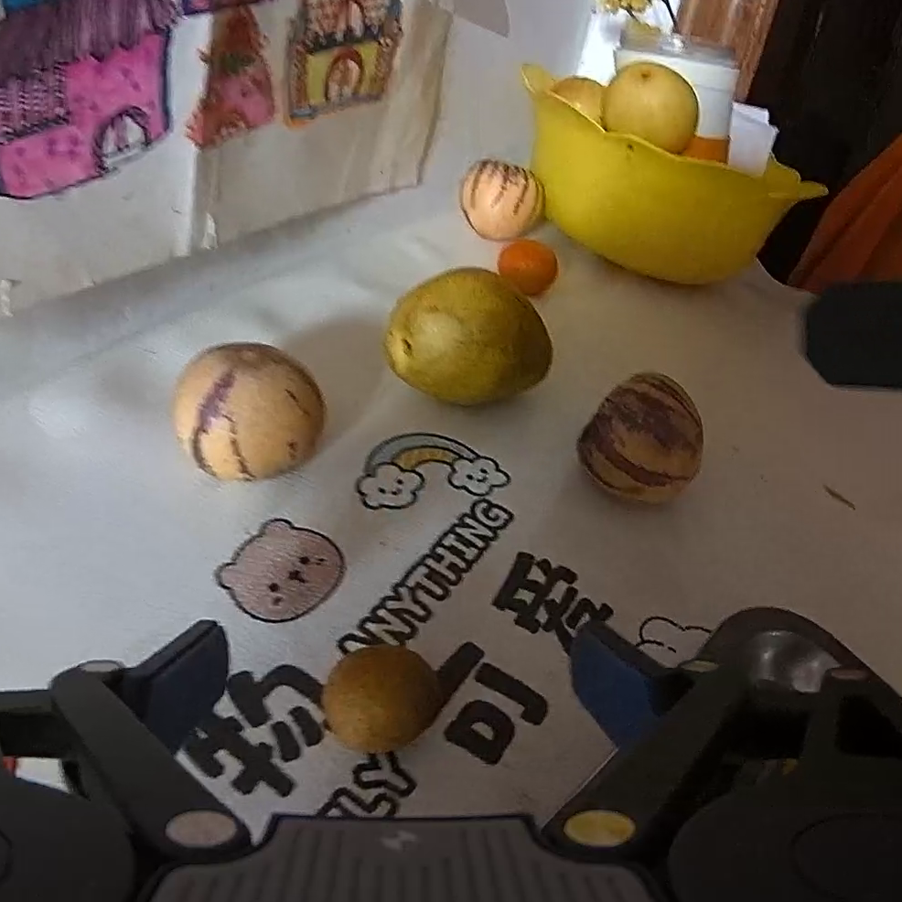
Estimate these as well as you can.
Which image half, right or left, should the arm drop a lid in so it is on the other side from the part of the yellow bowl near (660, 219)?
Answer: Left.
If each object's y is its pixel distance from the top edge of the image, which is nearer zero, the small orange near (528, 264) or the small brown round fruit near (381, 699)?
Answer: The small orange.
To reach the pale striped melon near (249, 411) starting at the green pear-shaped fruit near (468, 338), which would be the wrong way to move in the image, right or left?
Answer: Right.
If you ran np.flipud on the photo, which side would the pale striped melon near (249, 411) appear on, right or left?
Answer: Left.
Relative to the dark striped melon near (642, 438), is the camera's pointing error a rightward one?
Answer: No.
